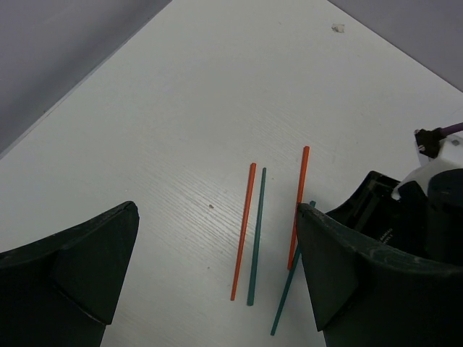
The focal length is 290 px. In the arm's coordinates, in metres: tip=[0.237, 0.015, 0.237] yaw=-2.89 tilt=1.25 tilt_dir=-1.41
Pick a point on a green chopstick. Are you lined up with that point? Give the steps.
Green chopstick: pixel (251, 292)
Going straight down, the gripper lands at: (177, 249)
Error right in the picture ≈ 0.095 m
Error up in the picture ≈ -0.051 m
Picture right, in the arm's axes = (cos(yaw), sin(yaw)) = (cos(-2.89), sin(-2.89)) = (-0.969, -0.249)
Picture up, in the arm's axes = (-sin(yaw), cos(yaw)) = (0.249, -0.969)
Move = error right × picture right + error up × picture up = 0.095 × (-0.969, -0.249) + (-0.051) × (0.249, -0.969) = (-0.105, 0.026) m
New position = tip + move = (0.237, 0.015) + (-0.105, 0.026) = (0.132, 0.041) m
Distance to move = √((-0.105)² + 0.026²) = 0.108 m
Lined up (within 0.02 m)? 0.108 ≥ 0.02, so no
